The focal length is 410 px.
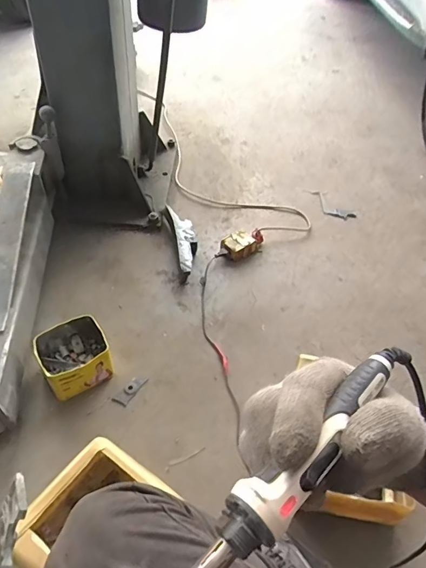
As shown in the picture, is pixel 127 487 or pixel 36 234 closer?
pixel 127 487

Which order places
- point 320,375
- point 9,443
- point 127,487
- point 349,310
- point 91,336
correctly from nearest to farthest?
1. point 320,375
2. point 127,487
3. point 9,443
4. point 91,336
5. point 349,310

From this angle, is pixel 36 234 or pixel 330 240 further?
pixel 330 240

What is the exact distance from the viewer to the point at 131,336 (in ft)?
3.206

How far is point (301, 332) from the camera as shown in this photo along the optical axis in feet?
3.365

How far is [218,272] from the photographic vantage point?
1.143 m

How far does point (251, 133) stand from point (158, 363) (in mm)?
1154

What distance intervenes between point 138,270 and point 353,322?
1.905 ft

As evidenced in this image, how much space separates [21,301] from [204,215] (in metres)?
0.630

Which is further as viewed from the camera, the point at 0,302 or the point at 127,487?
the point at 0,302

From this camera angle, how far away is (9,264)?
90.5 cm

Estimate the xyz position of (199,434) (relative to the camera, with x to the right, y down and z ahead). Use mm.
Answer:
(-28, 304, 840)

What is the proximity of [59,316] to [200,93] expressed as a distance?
1423 mm

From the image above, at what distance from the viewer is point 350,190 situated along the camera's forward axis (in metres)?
1.524

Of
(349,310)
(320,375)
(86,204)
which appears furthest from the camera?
(86,204)

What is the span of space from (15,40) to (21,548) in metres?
2.472

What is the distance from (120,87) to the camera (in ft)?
3.609

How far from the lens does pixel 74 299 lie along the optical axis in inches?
40.50

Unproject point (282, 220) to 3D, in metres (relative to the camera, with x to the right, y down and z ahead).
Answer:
(0.220, -0.199, 1.311)

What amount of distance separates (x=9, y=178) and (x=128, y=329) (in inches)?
19.13

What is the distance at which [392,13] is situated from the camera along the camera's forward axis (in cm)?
232.4

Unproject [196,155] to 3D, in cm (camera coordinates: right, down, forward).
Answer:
(-6.3, -49.1, 158.6)

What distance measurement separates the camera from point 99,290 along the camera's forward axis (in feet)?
3.456
